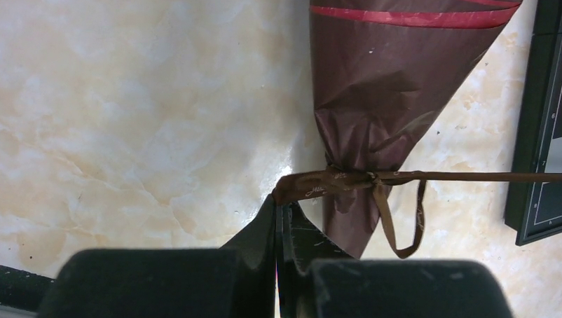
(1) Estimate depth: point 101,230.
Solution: About 6.5 in
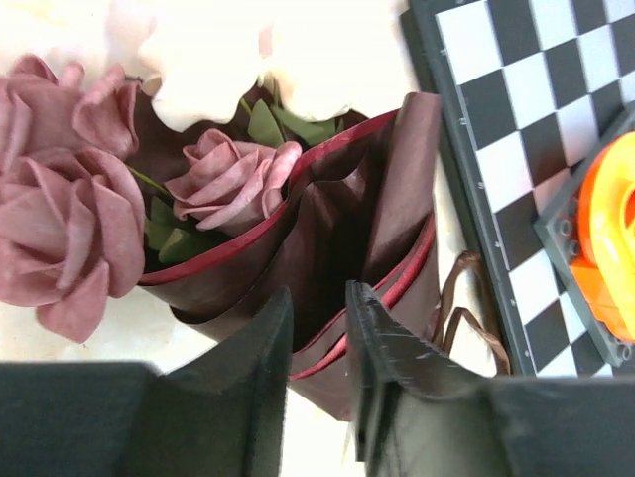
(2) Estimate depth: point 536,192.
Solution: About 9.8 in
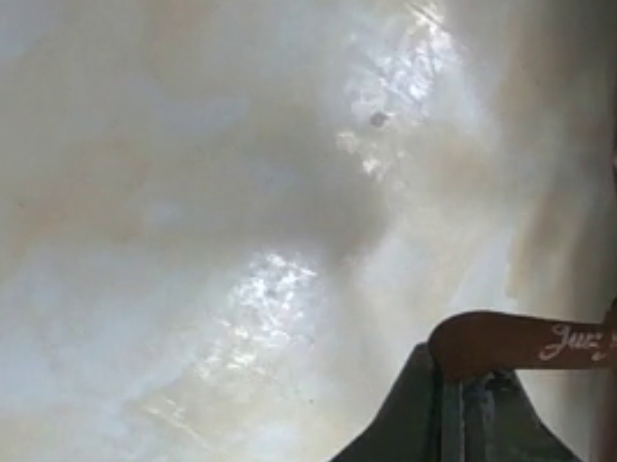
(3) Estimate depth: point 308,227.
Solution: About 6.4 in
